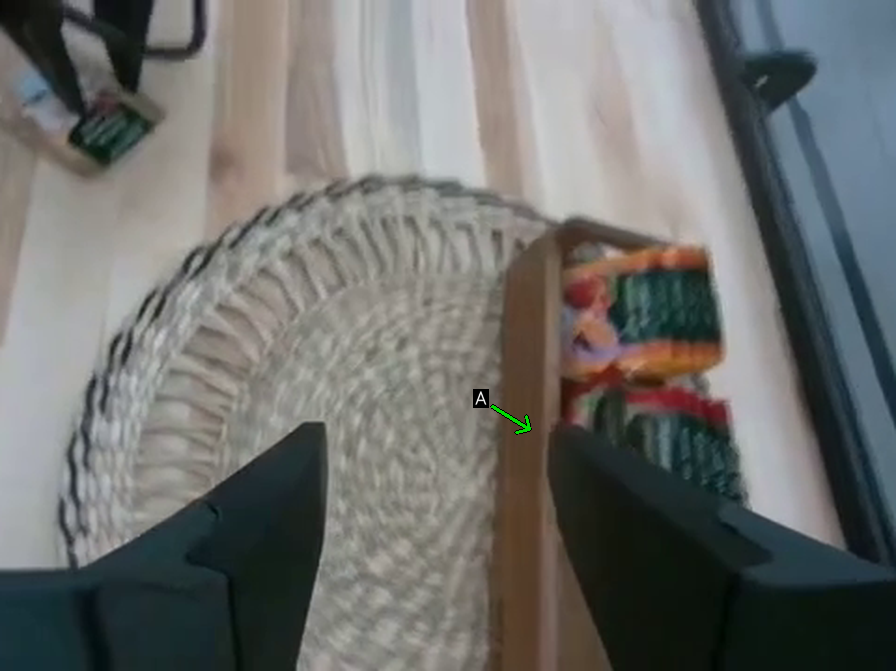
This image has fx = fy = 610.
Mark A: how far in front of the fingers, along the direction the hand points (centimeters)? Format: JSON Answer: {"result_cm": 16.8}
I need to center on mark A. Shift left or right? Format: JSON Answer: {"result": "right"}
